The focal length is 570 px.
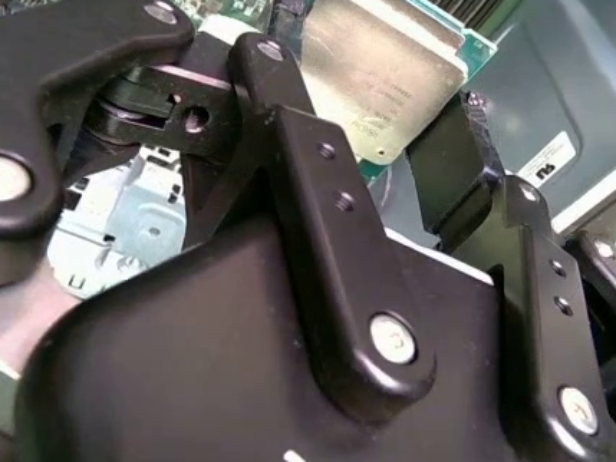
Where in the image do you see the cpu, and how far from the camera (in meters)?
(381,59), 0.139 meters

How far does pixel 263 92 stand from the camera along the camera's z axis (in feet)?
0.330

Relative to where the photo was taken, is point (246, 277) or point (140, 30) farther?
point (140, 30)

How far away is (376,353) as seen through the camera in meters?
0.065

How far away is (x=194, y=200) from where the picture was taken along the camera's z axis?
0.366 ft

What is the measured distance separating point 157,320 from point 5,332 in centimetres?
1.7

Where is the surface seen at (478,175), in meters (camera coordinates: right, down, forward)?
(0.040, -0.013, 0.132)

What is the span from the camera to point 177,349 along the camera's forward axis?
0.063 meters

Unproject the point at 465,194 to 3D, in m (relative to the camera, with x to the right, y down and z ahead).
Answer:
(0.038, -0.009, 0.135)

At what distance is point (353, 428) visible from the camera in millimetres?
67

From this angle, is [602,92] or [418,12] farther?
[602,92]

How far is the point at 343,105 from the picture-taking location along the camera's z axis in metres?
0.150

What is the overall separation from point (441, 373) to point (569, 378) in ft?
0.060

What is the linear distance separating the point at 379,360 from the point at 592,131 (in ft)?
0.620

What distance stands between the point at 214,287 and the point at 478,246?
66 millimetres

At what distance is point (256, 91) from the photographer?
10.1 centimetres

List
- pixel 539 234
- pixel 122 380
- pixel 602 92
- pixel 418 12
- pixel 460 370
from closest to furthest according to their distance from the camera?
pixel 122 380 < pixel 460 370 < pixel 539 234 < pixel 418 12 < pixel 602 92

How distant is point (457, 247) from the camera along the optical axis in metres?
0.130
